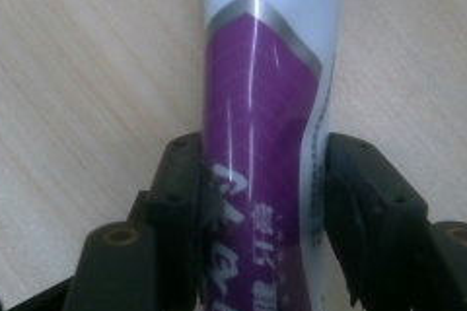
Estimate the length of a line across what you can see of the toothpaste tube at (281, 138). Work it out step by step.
Real size ≈ 2.5 cm
Edges: (203, 138), (325, 138)
Apparent size = 325 - 203 = 122 px
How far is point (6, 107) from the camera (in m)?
0.116
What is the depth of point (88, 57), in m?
0.115
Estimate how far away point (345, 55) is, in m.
0.116
